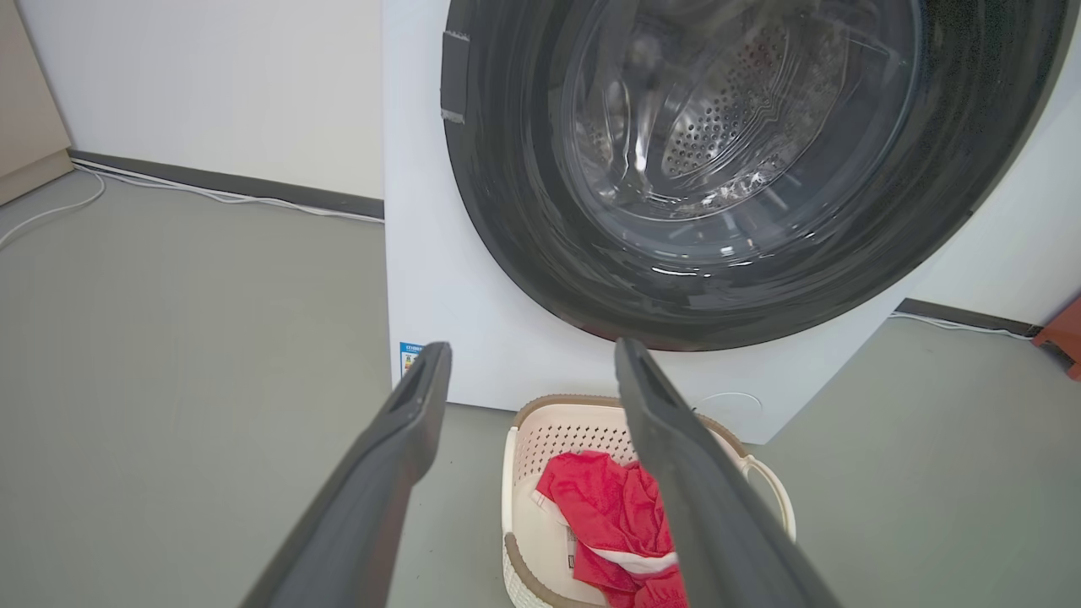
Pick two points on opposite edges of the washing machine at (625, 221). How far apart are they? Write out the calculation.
Real size: about 61.0 cm
Opposite edges: (386, 221), (964, 221)
Size in pixels = 964 - 386 = 578 px
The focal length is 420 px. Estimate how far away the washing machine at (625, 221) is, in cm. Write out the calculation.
Depth = focal length * real size / size in pixels = 420 * 61.0 / 578 = 44.3 cm
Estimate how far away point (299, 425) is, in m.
0.60
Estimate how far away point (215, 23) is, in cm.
90.2
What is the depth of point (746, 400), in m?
0.65
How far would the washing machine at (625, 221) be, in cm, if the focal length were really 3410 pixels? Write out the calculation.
Depth = focal length * real size / size in pixels = 3410 * 61.0 / 578 = 359.9 cm
